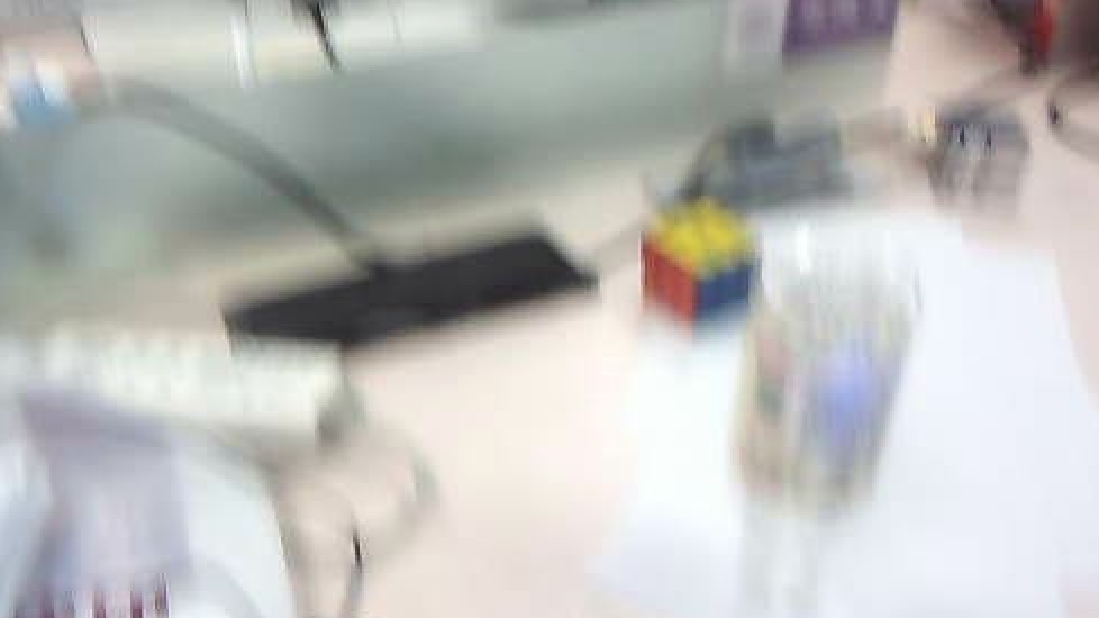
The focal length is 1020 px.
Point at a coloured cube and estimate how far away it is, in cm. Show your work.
Pixel: (700, 259)
Edges: (643, 260), (754, 260)
Size in the image = 754 - 643 = 111 px
True size: about 7.3 cm
Distance from the camera = focal length * true size / size in the image = 1020 * 7.3 / 111 = 67.1 cm
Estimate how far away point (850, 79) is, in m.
0.914
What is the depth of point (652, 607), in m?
0.503
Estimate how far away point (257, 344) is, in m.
0.688
